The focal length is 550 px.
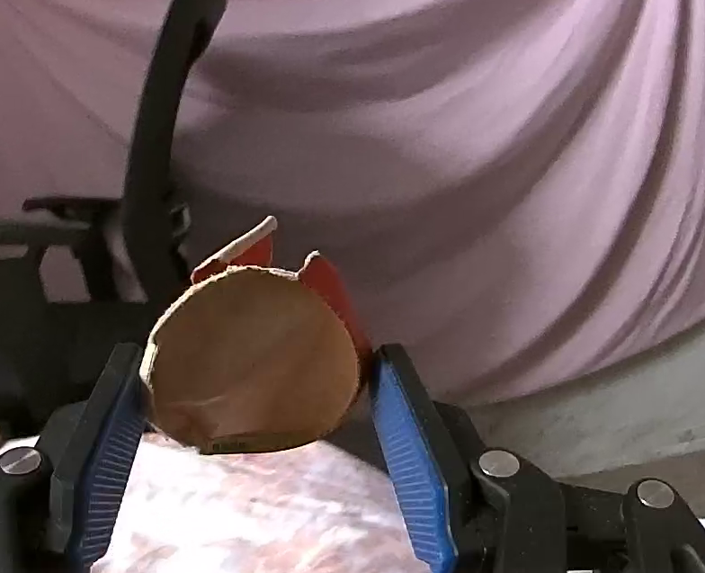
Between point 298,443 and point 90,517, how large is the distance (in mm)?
57

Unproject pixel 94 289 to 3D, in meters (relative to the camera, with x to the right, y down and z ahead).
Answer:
(-0.508, 0.014, 1.017)

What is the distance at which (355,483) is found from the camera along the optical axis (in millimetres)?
366

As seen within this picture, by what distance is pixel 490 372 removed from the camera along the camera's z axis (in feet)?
3.539

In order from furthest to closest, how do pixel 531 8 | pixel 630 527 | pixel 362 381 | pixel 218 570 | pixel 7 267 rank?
pixel 531 8
pixel 7 267
pixel 218 570
pixel 362 381
pixel 630 527

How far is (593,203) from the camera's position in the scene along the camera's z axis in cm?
101.8

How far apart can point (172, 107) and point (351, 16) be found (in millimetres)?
493

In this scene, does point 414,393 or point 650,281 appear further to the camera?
point 650,281

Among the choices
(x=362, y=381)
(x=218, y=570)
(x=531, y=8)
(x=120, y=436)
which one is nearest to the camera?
(x=120, y=436)

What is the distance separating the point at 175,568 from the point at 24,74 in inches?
42.62

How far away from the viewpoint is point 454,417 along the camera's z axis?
0.099 meters

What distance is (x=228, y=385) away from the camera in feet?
0.361

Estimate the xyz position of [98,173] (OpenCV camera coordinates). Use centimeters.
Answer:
(-50.2, -22.0, 99.9)

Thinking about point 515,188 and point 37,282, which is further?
point 515,188

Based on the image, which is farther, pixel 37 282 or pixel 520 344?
pixel 520 344

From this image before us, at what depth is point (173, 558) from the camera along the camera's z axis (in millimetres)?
281

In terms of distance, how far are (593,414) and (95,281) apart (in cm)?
111.7

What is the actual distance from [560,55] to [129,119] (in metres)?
0.866

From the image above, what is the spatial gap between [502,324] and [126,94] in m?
0.869

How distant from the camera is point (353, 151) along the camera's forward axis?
101.4cm

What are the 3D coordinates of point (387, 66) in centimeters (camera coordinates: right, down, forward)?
(7.5, -41.0, 98.6)

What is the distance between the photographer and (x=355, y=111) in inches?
39.90

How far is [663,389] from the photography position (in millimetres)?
1148
